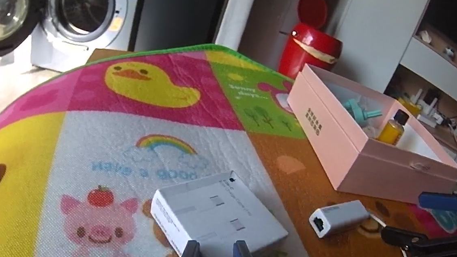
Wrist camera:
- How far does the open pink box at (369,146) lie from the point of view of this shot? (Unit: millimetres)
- 267 mm
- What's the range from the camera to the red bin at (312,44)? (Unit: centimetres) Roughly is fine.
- 117 cm
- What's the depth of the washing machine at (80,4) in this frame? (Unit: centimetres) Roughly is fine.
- 124 cm
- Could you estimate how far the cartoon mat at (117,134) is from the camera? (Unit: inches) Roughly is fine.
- 10 in
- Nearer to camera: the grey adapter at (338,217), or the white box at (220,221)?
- The white box
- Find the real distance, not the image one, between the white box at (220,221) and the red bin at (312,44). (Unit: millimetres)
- 1207 mm
